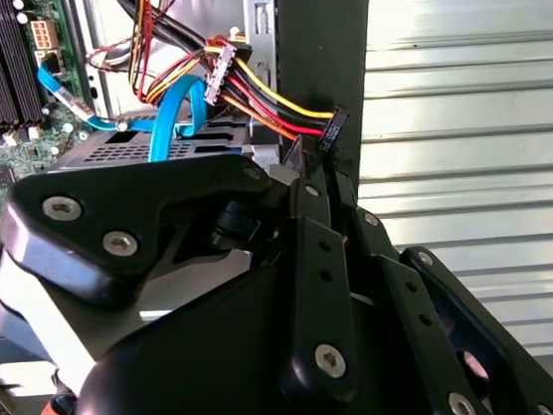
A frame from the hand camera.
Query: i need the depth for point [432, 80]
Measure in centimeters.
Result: 34.0 centimeters
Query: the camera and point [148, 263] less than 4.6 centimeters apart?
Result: Nope
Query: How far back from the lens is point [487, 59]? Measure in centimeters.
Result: 33.3 centimeters
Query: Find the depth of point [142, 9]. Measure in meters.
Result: 0.249 meters
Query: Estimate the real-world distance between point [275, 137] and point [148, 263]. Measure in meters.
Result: 0.121 meters
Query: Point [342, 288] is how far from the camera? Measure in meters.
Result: 0.084 meters
